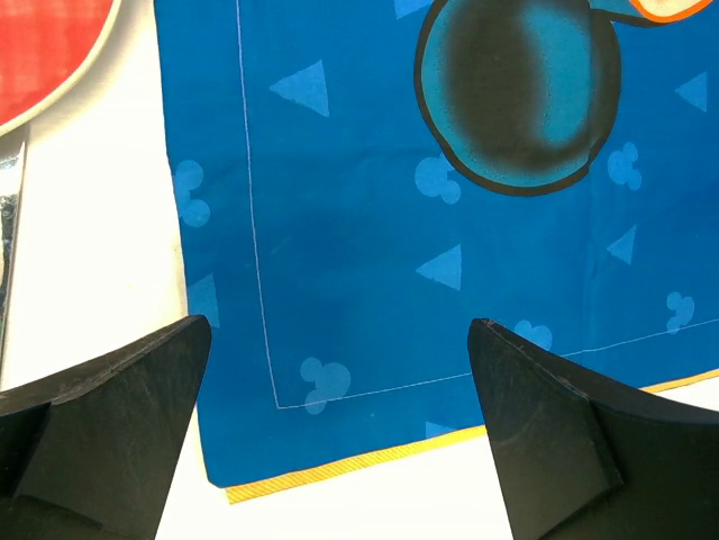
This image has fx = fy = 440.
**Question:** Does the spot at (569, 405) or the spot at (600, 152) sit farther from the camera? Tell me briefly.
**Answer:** I'd go with the spot at (600, 152).

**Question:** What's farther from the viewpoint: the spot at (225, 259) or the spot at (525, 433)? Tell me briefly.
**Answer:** That would be the spot at (225, 259).

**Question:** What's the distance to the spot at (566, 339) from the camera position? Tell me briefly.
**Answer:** The spot at (566, 339) sits about 33.1 cm away.

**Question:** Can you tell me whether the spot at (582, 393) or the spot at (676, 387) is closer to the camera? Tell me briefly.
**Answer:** I'd say the spot at (582, 393).

